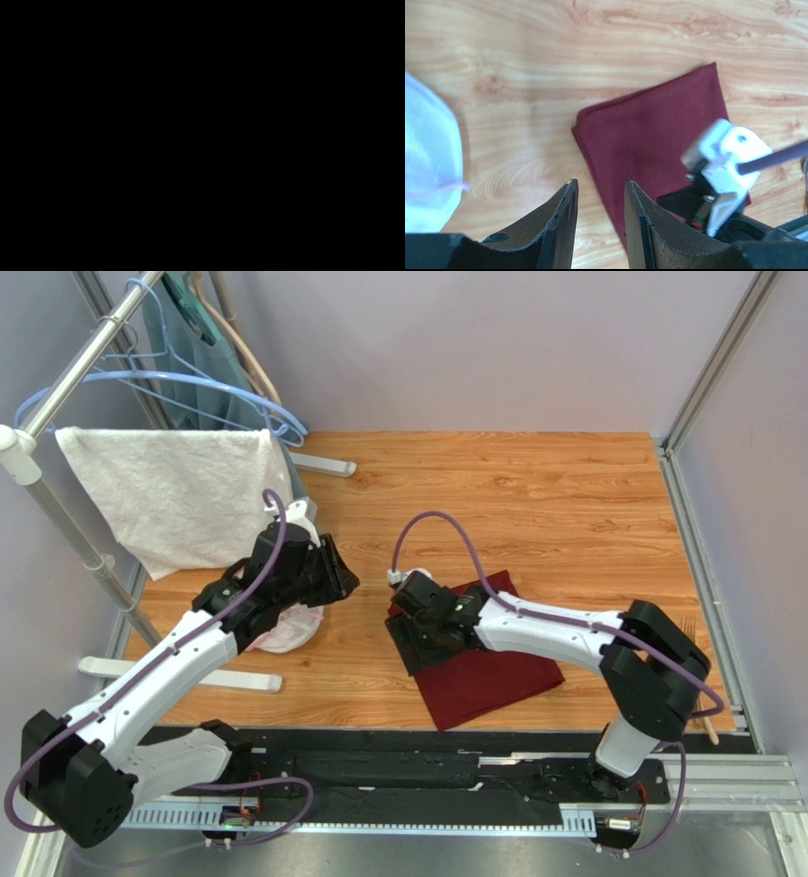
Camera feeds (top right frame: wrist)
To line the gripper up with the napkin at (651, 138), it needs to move 2.7 inches to the right.
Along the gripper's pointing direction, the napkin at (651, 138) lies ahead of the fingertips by 7.0 inches.
